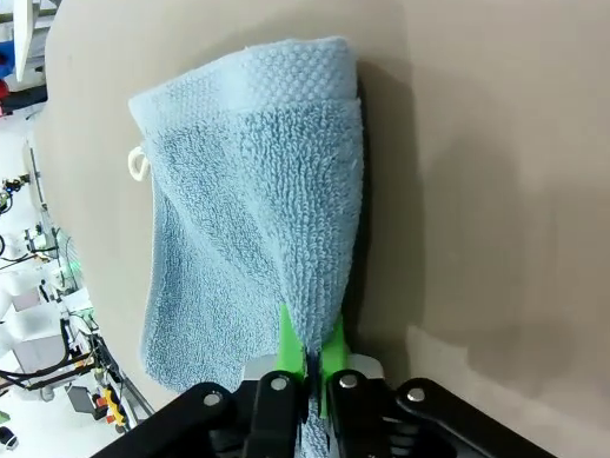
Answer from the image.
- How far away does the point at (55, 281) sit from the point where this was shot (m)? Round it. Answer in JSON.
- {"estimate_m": 2.15}
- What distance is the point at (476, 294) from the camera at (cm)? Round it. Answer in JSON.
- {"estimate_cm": 13}
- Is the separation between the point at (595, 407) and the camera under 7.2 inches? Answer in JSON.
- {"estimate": true}
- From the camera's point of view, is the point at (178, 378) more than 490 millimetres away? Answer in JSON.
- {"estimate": false}
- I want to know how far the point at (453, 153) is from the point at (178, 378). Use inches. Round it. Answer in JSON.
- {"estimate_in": 8}
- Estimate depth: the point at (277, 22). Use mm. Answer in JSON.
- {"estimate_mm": 161}
